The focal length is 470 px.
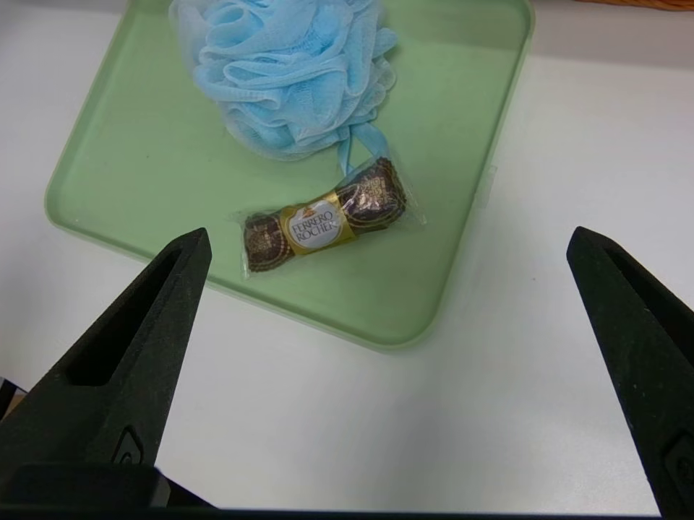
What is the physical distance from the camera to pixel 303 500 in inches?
11.96

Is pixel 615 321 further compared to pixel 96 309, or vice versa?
pixel 96 309

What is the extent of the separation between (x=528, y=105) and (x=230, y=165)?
0.229 metres

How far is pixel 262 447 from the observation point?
0.322 m

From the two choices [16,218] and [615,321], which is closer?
[615,321]

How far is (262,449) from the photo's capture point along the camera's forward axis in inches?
12.65

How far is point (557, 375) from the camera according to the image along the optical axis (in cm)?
27.3

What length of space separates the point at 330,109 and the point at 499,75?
126 mm

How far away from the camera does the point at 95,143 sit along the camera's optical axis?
0.444 meters

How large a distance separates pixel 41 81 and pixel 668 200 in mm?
583

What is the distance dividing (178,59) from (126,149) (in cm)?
9.6

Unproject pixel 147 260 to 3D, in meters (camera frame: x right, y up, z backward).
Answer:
(-0.165, 0.000, -0.388)

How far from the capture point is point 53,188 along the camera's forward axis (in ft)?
1.448

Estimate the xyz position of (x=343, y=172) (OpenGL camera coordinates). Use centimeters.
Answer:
(-0.2, 6.5, -34.7)

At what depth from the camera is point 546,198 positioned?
0.299 m

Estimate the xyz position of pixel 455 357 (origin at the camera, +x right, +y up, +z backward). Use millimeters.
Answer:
(68, -62, -294)

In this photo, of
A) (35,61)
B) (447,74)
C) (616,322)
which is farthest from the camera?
(35,61)

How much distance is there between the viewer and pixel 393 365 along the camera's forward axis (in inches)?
12.03

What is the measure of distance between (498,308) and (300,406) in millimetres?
147

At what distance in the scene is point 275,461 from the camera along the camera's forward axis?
0.317 metres

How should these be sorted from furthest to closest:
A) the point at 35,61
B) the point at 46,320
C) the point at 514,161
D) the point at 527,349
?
the point at 35,61 → the point at 46,320 → the point at 514,161 → the point at 527,349

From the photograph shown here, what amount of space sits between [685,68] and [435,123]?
0.156 m

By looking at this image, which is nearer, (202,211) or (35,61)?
(202,211)
